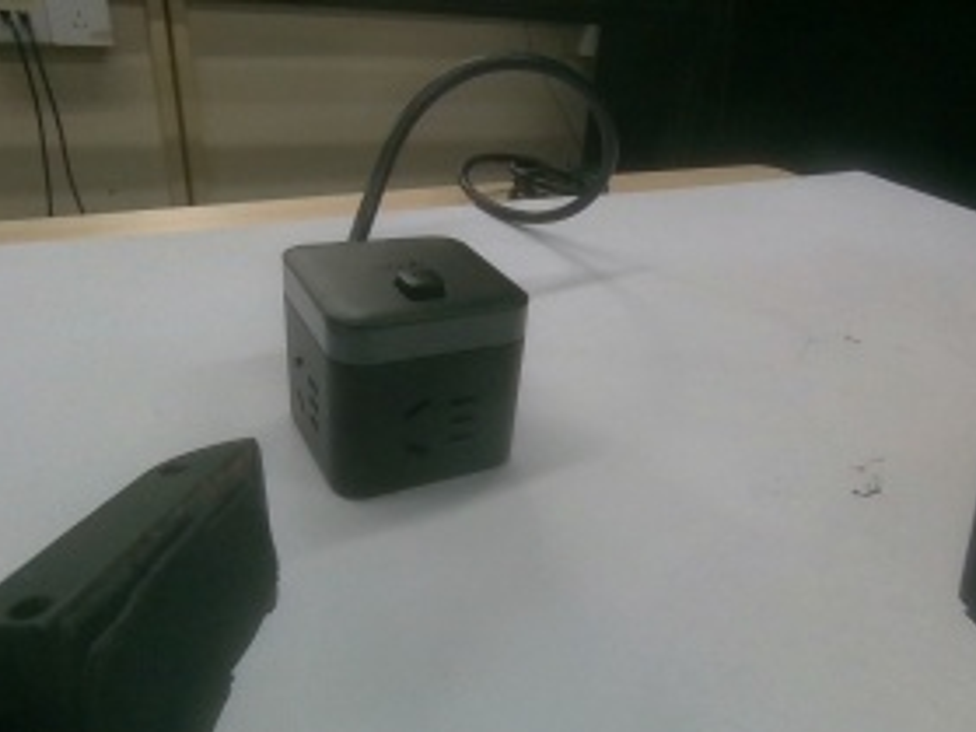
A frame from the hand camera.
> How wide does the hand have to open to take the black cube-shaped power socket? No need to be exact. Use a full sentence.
From the image, the width of the black cube-shaped power socket is estimated at 0.07 metres.
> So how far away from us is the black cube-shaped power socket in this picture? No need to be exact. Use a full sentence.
The z-distance from the camera to the black cube-shaped power socket is 0.20 metres.
